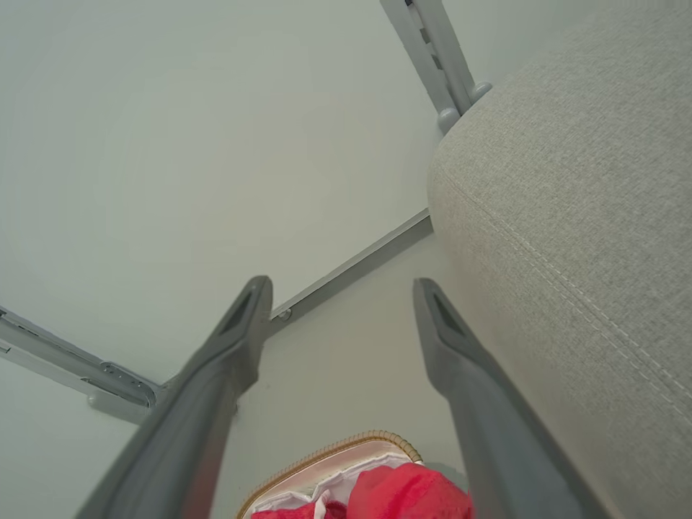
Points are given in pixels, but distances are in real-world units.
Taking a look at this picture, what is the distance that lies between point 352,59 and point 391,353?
20.25 inches

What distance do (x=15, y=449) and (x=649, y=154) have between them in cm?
92.8

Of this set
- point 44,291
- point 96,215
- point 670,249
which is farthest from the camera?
point 44,291

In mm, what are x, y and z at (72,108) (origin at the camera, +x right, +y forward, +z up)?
(-431, 524, 239)

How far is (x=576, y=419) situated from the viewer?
232 millimetres

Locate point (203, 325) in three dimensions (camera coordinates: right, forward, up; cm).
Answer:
(-34.0, 83.0, -15.8)

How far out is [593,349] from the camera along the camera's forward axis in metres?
0.20

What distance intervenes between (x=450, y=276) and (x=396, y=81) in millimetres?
367

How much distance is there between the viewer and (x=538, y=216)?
25.0cm

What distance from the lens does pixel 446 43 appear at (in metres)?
0.58

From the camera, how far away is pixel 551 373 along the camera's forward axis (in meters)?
0.24

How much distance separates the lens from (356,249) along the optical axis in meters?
0.78

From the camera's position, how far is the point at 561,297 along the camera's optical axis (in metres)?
0.22

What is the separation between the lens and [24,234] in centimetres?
62.4

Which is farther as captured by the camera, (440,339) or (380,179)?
(380,179)

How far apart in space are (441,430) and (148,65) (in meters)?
0.71

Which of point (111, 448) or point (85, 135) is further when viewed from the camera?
point (111, 448)

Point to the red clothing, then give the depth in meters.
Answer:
[405,494], 0.320 meters
